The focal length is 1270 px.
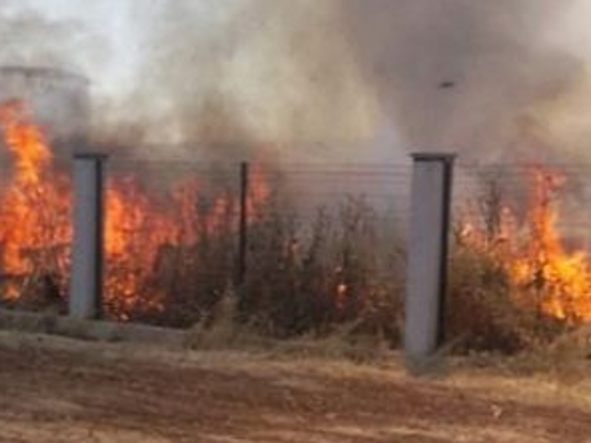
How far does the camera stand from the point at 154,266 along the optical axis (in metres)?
14.1

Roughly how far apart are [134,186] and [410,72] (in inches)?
243

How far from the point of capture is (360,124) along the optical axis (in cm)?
2073

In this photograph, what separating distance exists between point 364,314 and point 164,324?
2.38 meters

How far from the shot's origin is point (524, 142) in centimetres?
1931

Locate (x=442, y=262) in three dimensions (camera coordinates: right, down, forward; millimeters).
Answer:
(1324, 370, 11530)

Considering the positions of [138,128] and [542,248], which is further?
[138,128]

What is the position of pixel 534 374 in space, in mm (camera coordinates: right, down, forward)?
(1979, 1268, 10614)

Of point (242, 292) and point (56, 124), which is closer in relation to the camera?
point (242, 292)

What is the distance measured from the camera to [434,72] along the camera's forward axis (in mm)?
19513

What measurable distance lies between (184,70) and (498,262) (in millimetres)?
9970

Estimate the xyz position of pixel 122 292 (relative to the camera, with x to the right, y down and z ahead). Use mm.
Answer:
(-1943, 797, 14246)

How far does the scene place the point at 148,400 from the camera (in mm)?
9112

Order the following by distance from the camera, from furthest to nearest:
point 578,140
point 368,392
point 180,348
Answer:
point 578,140
point 180,348
point 368,392

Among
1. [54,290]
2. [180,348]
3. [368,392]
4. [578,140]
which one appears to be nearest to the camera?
[368,392]

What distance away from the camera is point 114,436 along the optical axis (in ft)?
25.3

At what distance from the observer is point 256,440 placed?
7.70 meters

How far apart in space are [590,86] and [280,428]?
521 inches

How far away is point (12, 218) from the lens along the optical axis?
16.1 m

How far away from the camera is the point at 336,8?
20.2m

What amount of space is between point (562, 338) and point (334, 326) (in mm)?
2272

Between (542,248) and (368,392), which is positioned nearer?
(368,392)

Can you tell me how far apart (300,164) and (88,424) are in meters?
9.98
